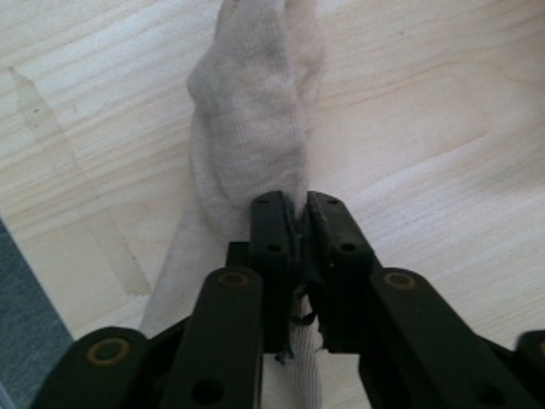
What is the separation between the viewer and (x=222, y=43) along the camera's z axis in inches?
3.79

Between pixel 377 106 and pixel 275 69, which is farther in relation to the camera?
pixel 377 106

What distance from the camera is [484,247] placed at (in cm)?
14.5

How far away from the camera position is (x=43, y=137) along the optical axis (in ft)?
0.419

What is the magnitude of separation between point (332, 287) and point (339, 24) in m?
0.093

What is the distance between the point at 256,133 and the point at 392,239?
0.240 feet

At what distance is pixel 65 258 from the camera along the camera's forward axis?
0.446ft

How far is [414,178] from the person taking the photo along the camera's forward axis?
0.453 feet

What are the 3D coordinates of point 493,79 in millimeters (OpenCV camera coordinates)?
(79, -45, 133)

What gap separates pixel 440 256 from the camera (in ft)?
0.474

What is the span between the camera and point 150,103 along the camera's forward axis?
12.8cm

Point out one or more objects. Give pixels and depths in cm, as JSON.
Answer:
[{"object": "beige sock", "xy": [256, 109], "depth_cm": 9.8}]

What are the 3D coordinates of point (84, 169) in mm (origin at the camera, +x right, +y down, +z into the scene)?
(-68, -13, 130)

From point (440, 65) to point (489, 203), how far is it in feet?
0.180

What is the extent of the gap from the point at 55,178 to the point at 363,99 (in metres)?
0.114

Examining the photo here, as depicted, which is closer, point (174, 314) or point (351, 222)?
point (351, 222)

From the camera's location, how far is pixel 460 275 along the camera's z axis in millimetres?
146
